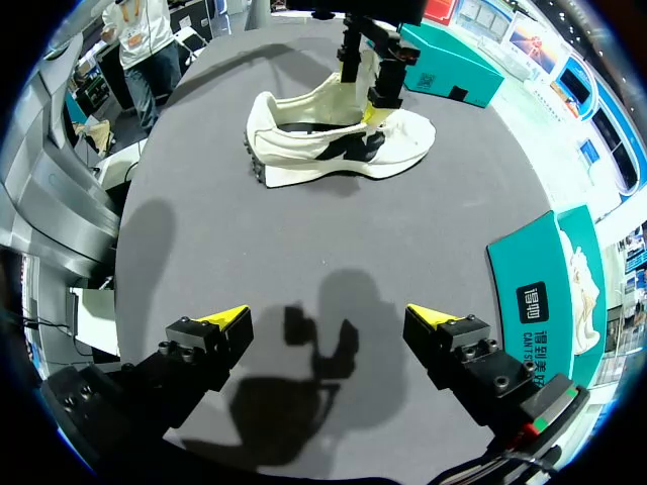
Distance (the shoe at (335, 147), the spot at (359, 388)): 291 millimetres
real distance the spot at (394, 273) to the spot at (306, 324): 124 millimetres
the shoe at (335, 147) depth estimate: 242 millimetres
